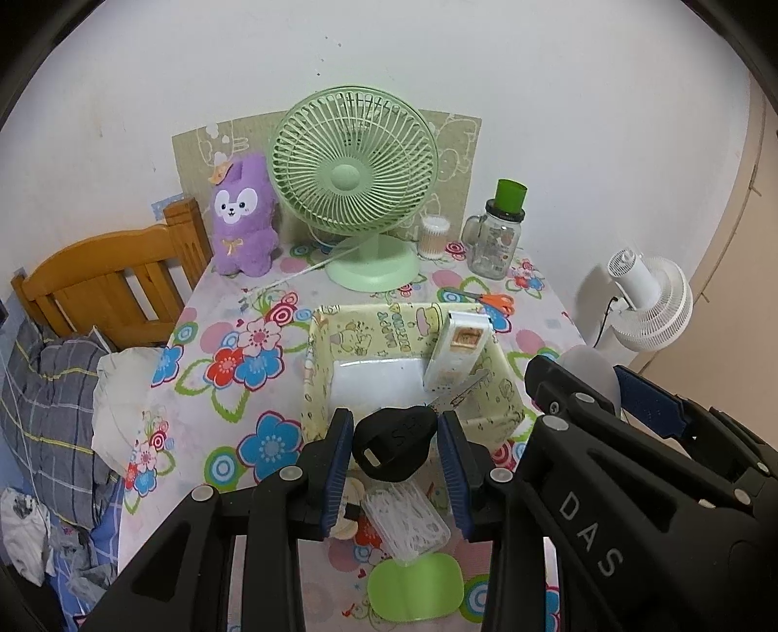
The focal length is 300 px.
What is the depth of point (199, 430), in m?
0.306
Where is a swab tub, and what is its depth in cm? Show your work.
Pixel: (434, 236)
Edge pixels: (418, 235), (447, 240)
Apparent span = √((447 − 418)² + (240 − 235)²) = 29 px
Physical span ≈ 5.6 cm
Distance from the camera = focal length × physical span / apparent span = 300 × 5.6 / 29 = 57.9 cm
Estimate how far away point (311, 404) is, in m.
0.244
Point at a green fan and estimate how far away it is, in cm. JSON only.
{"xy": [355, 185], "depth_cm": 31.7}
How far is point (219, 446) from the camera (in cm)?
29.7
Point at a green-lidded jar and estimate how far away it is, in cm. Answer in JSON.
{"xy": [496, 238], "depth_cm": 47.7}
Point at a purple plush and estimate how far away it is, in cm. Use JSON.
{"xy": [243, 219], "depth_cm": 44.0}
